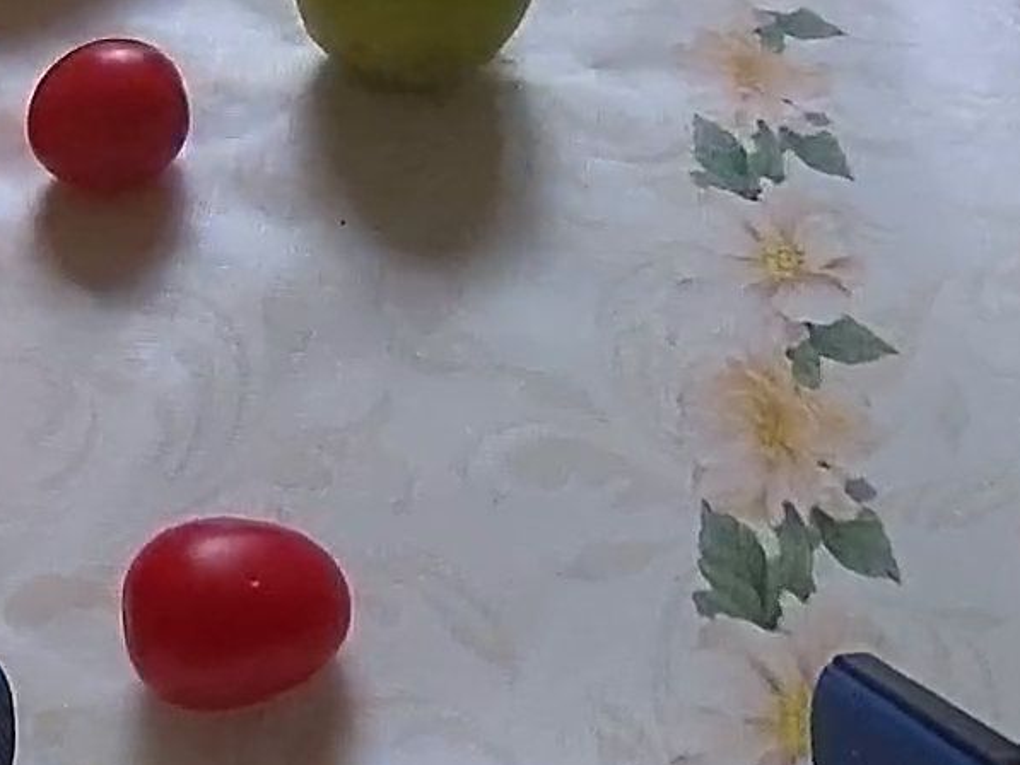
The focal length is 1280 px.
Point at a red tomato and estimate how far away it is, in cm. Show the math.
Position in the image: (233, 613)
Opposite edges: (122, 614), (352, 614)
Size in the image = 352 - 122 = 230 px
Physical size ≈ 3.5 cm
Depth = focal length · physical size / size in the image = 1280 · 3.5 / 230 = 19.5 cm
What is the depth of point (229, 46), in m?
0.281
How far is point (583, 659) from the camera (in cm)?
20.1
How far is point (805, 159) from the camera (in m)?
0.268
